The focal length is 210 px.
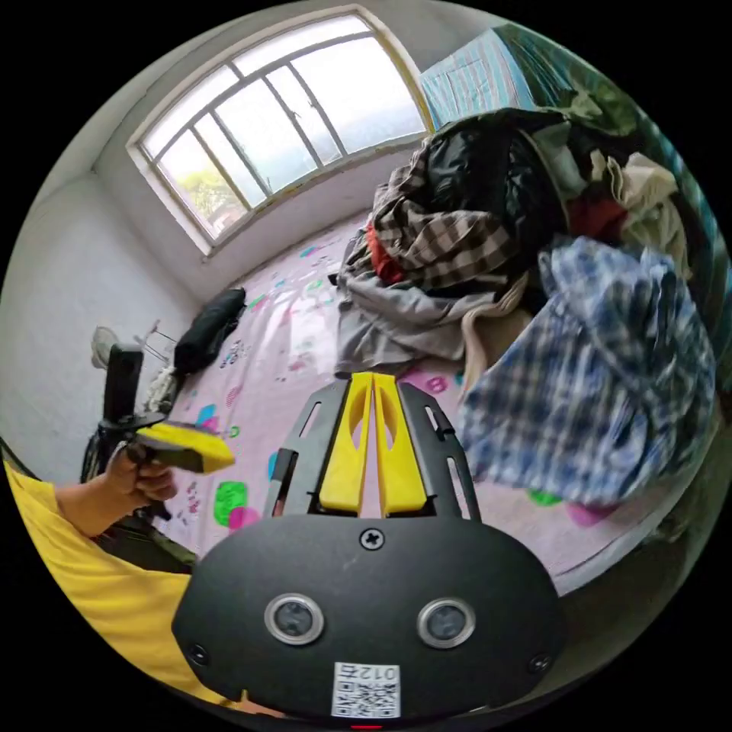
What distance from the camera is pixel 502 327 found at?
0.30 meters

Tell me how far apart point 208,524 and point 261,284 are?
1338 mm

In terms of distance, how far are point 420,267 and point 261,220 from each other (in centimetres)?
168.1

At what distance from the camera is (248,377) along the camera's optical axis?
62.7 centimetres

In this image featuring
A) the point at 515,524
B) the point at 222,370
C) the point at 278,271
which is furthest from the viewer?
the point at 278,271

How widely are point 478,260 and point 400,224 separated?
22.5cm

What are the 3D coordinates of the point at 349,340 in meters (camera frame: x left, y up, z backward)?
(0.035, 0.069, -0.455)

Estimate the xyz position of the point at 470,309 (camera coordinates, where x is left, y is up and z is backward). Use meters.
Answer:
(-0.164, 0.099, -0.303)

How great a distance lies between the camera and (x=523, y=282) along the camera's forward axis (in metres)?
0.26

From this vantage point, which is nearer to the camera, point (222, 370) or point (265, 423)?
point (265, 423)

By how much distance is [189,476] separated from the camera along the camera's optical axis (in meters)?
0.47

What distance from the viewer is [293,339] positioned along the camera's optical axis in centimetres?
63.7

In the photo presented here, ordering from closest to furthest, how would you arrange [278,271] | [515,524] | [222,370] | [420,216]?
[515,524] → [420,216] → [222,370] → [278,271]

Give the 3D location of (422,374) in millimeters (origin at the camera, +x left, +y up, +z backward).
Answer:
(-104, -5, -380)

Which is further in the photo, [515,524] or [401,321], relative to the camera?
[401,321]

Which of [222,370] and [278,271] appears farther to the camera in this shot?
[278,271]

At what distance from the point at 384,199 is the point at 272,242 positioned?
147.6cm

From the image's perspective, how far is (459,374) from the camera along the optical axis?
0.35m

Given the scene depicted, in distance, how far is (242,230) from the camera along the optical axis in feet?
4.55

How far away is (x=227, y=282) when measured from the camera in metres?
1.72

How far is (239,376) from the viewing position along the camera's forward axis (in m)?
0.66

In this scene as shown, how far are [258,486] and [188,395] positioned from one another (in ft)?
2.56

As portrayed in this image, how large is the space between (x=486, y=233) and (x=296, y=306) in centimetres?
68.7
